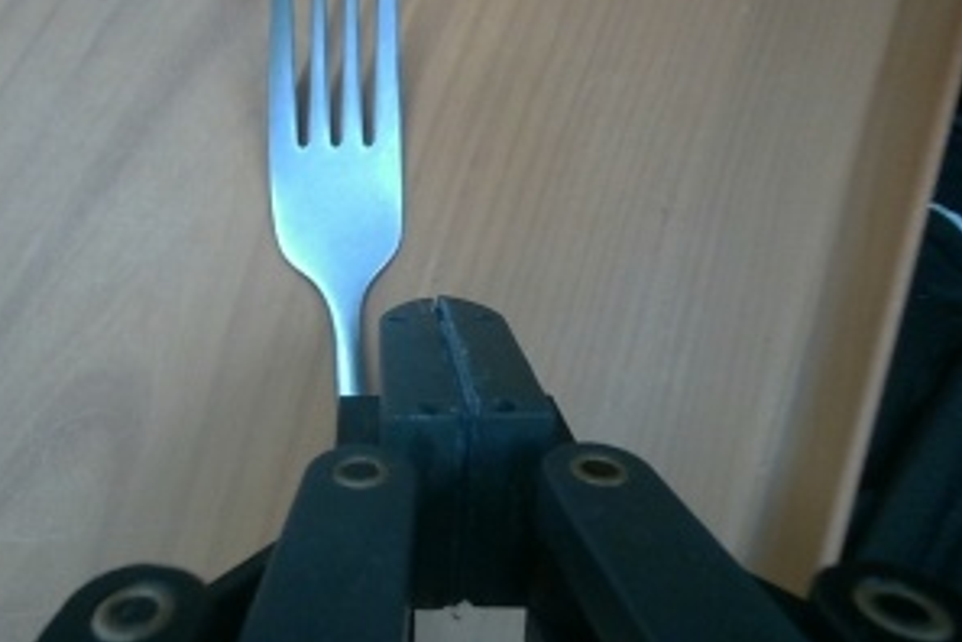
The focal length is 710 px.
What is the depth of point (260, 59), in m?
0.132
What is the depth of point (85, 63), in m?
0.128
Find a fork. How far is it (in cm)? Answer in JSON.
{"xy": [335, 157], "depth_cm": 12.9}
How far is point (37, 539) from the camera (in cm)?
11.4
